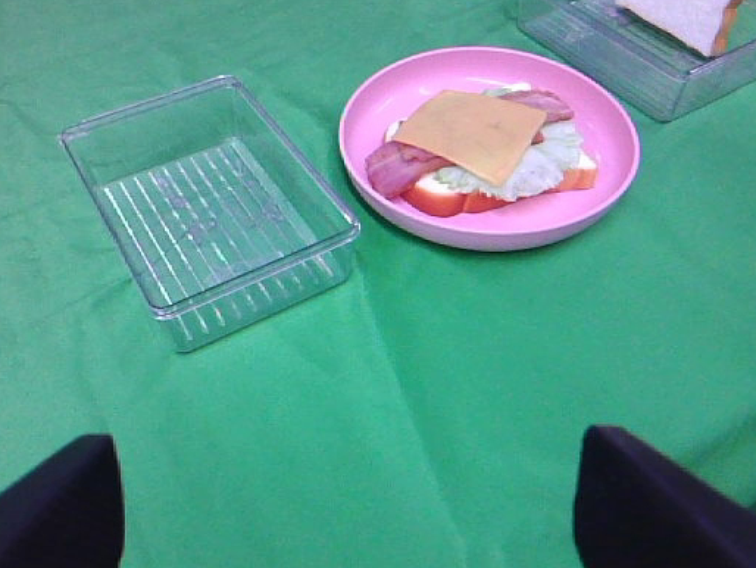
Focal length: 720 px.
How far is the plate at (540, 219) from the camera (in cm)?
50.1
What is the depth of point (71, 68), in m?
0.635
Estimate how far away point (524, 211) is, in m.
0.504
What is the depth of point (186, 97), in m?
0.531
